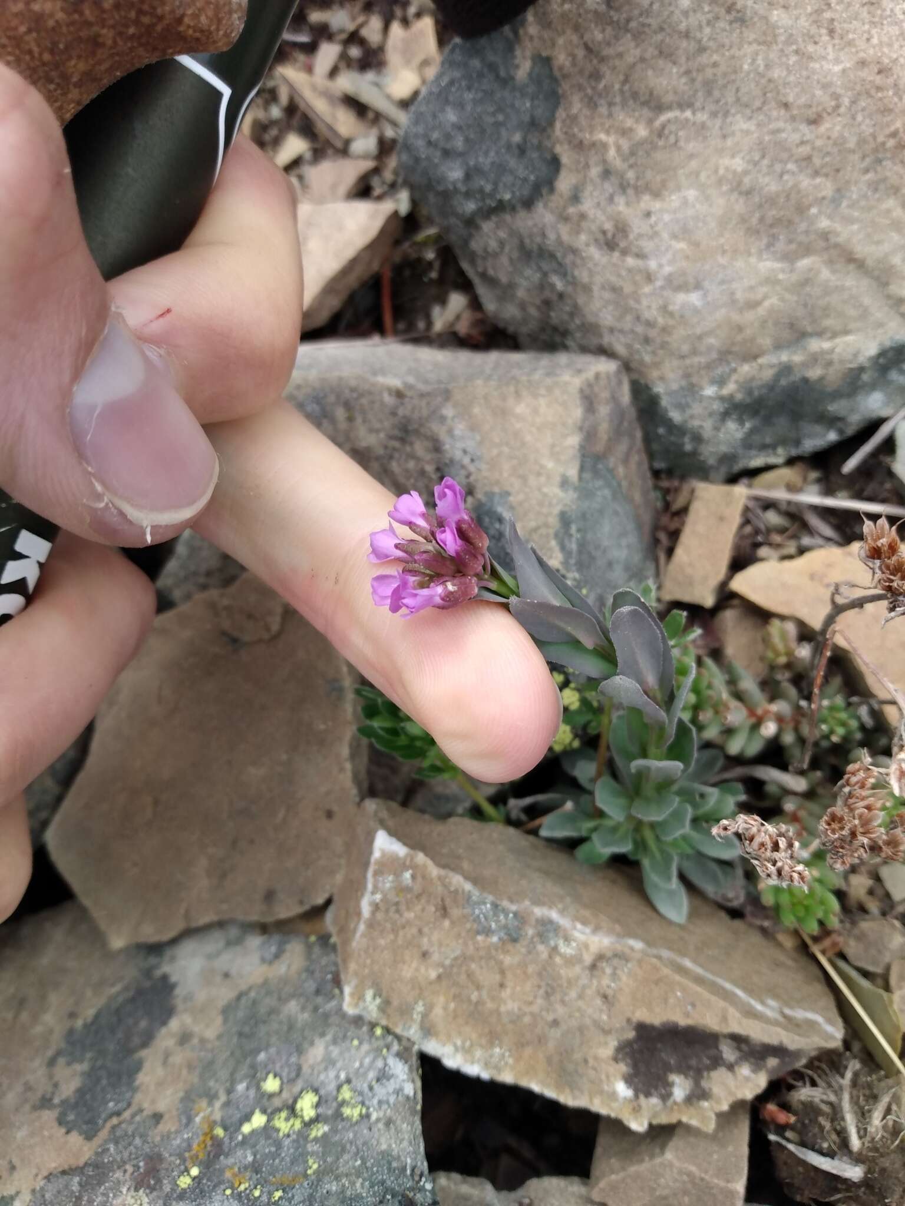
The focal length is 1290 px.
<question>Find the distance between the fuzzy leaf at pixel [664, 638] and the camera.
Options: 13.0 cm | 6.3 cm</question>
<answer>13.0 cm</answer>
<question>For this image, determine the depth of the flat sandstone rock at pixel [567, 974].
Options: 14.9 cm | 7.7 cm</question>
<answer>14.9 cm</answer>
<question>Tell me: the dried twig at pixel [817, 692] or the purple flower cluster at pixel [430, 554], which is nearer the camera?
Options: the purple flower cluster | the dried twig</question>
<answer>the purple flower cluster</answer>
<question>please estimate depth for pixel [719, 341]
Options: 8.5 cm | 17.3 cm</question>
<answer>17.3 cm</answer>
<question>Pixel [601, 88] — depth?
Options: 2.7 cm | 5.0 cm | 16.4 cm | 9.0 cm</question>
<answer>16.4 cm</answer>
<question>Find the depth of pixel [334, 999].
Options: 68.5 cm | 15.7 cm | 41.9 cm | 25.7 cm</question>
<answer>15.7 cm</answer>
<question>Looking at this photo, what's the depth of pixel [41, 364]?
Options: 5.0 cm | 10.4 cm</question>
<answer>10.4 cm</answer>
